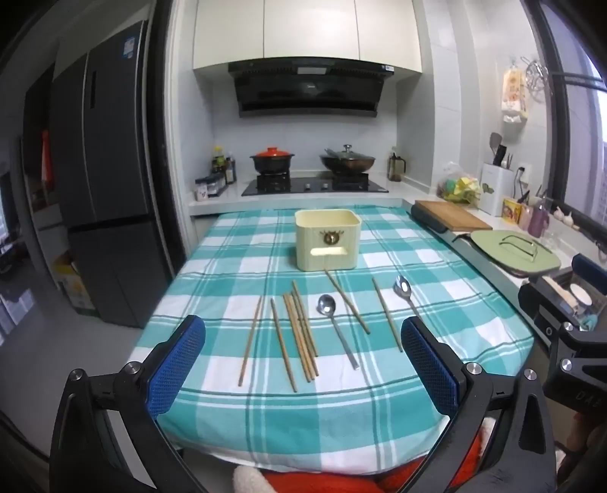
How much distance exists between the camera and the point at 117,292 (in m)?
1.13

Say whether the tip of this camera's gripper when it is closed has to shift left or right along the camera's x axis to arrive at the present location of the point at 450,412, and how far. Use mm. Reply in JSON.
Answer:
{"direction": "right", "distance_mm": 52}

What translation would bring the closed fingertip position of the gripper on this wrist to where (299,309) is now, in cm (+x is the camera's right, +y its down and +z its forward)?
(-0.5, 8.3, 33.4)

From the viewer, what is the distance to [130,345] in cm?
114.7

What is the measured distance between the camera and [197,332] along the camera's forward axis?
0.10 meters

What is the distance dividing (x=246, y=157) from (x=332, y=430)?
1.53 m

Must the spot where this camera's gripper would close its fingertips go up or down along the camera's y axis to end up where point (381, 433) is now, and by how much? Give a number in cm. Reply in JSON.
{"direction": "down", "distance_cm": 20.9}

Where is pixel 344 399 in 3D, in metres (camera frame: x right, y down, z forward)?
(0.061, 0.210, 0.280)

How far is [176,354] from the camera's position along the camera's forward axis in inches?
3.07

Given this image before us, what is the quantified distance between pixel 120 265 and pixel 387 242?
1354 mm

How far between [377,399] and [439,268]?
44.6 centimetres

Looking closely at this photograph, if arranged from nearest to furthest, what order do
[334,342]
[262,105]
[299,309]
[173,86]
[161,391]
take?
1. [161,391]
2. [334,342]
3. [299,309]
4. [173,86]
5. [262,105]

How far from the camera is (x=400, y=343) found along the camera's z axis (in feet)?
1.20

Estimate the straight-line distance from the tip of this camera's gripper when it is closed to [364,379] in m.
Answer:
0.26

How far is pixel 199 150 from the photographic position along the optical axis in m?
1.10

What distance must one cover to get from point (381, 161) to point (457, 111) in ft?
2.24

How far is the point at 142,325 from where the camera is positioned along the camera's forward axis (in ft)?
4.10

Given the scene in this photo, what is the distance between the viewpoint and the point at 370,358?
13.68 inches

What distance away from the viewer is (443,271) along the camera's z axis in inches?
22.21

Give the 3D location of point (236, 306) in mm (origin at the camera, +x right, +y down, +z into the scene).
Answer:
(-138, 118, 474)

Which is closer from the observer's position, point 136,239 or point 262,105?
point 136,239

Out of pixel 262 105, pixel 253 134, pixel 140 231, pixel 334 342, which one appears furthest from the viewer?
pixel 253 134

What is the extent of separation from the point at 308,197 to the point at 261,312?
0.68 meters

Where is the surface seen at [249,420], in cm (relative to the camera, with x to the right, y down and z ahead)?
(-7.1, 23.1, 25.3)

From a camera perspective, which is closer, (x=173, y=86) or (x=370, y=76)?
(x=173, y=86)

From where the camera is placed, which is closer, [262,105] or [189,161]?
[189,161]

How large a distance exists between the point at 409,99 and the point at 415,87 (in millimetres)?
108
